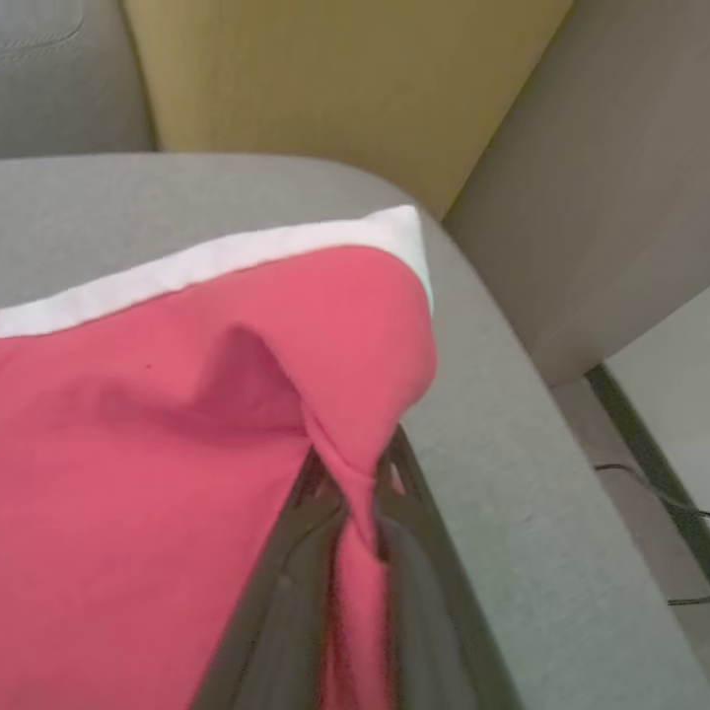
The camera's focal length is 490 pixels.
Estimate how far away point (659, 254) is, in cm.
41.1
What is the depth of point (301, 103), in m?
0.348
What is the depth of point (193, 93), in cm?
35.0
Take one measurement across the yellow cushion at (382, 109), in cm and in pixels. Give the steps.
Actual size ≈ 30.3 cm
Opposite edges: (152, 109), (510, 109)
Apparent size = 510 - 152 = 358 px
